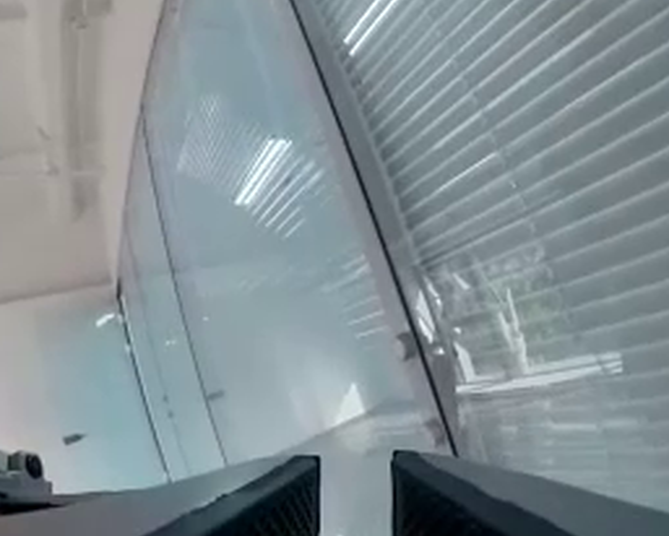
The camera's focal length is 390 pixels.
range to pixel column 454, row 45 = 369 millimeters.
depth reading for pixel column 628, row 422 = 282 millimeters.
pixel column 84, row 144 distance from viewpoint = 3243 millimeters.
lens-to-pixel column 519, row 261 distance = 357 millimeters.
